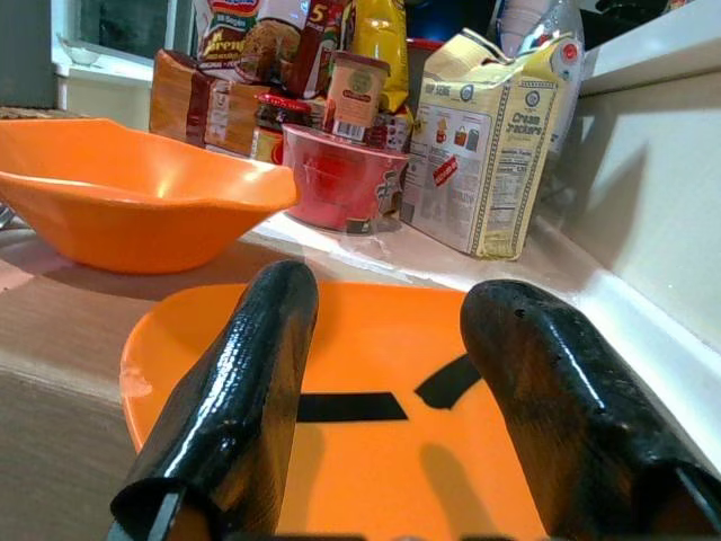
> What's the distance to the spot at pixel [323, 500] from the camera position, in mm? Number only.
131
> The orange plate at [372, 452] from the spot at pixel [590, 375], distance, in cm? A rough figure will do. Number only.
11
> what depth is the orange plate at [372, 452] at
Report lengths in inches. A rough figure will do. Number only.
6
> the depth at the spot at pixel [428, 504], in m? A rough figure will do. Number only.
0.14
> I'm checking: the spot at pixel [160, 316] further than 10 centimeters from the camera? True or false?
True.
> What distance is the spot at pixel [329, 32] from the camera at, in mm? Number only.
528
